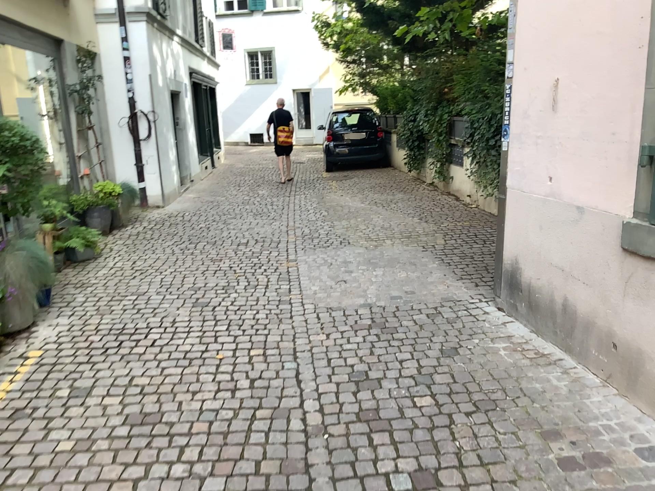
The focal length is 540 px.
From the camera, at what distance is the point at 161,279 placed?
4969 mm

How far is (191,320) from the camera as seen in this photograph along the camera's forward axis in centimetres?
400

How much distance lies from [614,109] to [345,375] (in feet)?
6.42

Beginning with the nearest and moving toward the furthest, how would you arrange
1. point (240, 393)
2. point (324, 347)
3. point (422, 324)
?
1. point (240, 393)
2. point (324, 347)
3. point (422, 324)

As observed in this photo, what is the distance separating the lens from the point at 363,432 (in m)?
2.55

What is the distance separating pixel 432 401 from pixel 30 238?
2921 millimetres

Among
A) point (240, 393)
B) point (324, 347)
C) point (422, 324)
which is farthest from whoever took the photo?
point (422, 324)

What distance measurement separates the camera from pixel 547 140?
3180mm

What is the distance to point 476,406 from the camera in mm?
2697

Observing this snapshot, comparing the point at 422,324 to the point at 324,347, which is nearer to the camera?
the point at 324,347

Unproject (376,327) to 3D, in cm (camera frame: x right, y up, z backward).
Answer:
(37, -56, -374)

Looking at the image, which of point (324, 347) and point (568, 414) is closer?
point (568, 414)

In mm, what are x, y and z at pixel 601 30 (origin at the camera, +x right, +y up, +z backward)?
(1376, 1060, -2676)

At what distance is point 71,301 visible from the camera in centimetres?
435

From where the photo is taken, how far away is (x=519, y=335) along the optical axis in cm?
346

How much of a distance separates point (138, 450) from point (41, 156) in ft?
8.05

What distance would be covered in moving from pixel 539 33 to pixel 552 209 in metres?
1.03

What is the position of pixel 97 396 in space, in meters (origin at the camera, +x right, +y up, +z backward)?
(-1.20, -0.80, -2.90)

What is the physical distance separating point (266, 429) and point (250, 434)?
0.26ft

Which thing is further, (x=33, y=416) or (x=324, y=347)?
(x=324, y=347)

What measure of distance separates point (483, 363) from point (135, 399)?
6.37 ft

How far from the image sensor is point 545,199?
128 inches

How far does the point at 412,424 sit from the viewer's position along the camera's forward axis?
2588mm
